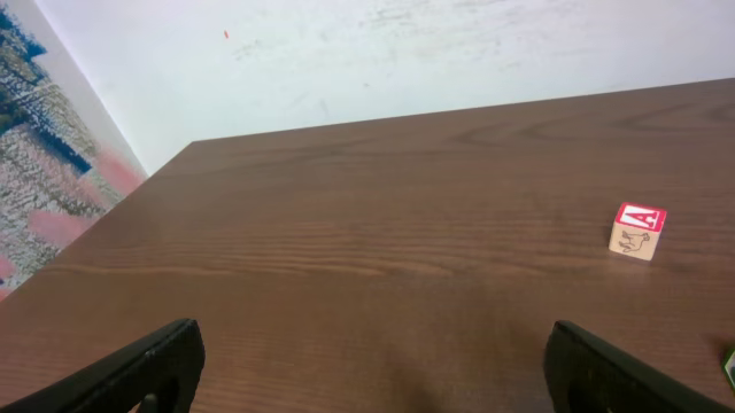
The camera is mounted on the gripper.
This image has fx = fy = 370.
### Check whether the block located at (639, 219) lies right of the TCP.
Yes.

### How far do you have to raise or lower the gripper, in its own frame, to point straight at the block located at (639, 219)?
Down: 6.2 cm.

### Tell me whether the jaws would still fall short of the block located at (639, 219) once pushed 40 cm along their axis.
No.

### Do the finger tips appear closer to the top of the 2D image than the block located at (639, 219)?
No.

